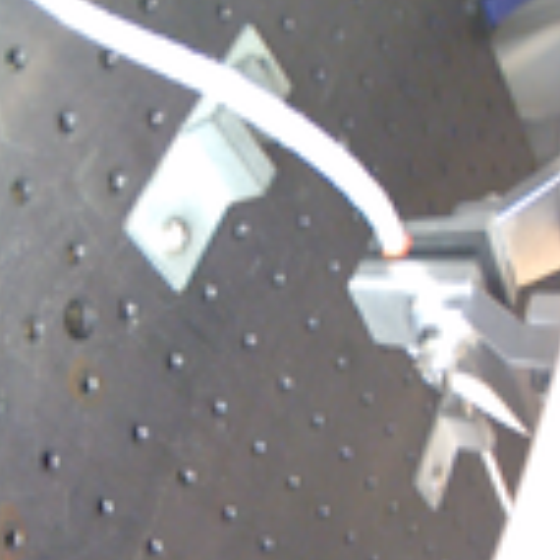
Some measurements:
Kindly provide the distance between pixel [90, 115] and the bracket at [208, 179]. I need it in mm. No need to be exact. Just the number.
51
Kindly provide the distance between pixel [61, 218] and pixel [130, 120]. I need it in mm. No need to be exact. Just the number.
39
Kindly provide the distance between pixel [135, 385] and pixel [537, 115]. I need it in mm. No need to be exact. Just the number.
808
Kindly provide the distance between pixel [503, 478] and pixel [488, 22]. I need it in mm. No need to be exact. Just the number.
259
Is distance camera to the bracket at [208, 179] smaller than 100 millimetres? Write 1 for yes and 0 for no.
0
From this vantage point, how far off is pixel [488, 22]? I need it in mm. No need to be exact. Just the number.
348
How far is pixel [503, 478] from me, looking through this camera? I need it in mm. No need to be exact. Just the number.
360
Estimate depth: pixel [130, 120]. I need it in mm. No need to be exact. Just the number.
184
